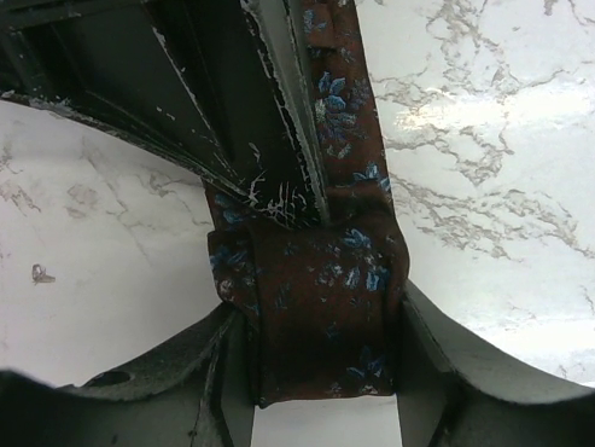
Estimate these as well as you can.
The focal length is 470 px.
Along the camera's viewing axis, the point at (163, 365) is 8 cm out.
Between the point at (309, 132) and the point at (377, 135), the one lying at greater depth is the point at (377, 135).
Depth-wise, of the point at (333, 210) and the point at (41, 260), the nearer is the point at (333, 210).
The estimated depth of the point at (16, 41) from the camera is 11 cm.
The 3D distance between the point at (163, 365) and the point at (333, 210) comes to 7 cm.
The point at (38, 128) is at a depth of 18 cm.
